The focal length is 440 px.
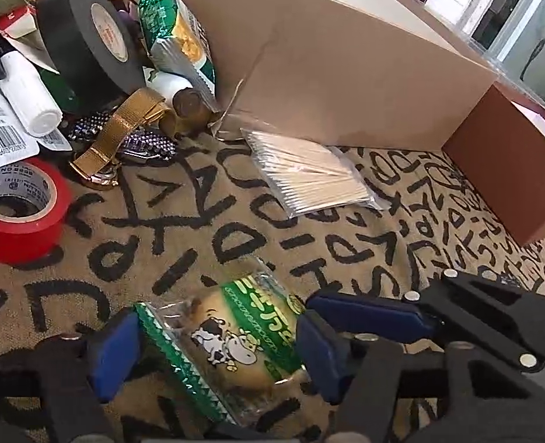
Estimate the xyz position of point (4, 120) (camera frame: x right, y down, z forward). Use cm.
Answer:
(-10.3, -3.9, 14.1)

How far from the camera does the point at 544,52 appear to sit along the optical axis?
99.8 centimetres

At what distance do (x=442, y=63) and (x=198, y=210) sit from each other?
0.796ft

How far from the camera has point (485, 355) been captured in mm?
90

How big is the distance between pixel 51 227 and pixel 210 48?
0.18 m

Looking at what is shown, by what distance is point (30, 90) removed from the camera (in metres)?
0.15

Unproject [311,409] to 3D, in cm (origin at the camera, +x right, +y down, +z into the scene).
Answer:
(1.8, 7.7, 16.6)

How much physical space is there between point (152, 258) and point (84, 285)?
0.114ft

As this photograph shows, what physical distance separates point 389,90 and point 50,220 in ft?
0.88

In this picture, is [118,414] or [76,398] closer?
[76,398]

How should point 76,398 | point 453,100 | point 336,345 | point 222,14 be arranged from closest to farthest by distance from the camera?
1. point 76,398
2. point 336,345
3. point 222,14
4. point 453,100

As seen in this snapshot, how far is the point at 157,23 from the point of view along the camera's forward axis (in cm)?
22.0

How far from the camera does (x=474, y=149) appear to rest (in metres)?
0.46

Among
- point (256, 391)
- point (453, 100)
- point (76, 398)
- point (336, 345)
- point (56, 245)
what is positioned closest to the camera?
point (76, 398)

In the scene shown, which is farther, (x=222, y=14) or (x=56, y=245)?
(x=222, y=14)

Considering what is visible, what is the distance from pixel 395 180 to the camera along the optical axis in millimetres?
365

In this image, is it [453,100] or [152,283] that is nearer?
[152,283]

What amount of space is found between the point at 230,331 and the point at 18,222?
0.09 metres

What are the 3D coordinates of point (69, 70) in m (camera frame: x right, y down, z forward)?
(-0.088, -0.067, 0.169)

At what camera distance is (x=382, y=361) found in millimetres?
92

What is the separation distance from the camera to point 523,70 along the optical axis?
3.317ft

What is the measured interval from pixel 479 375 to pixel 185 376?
8.8cm

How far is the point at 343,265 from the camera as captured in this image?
24.5 cm
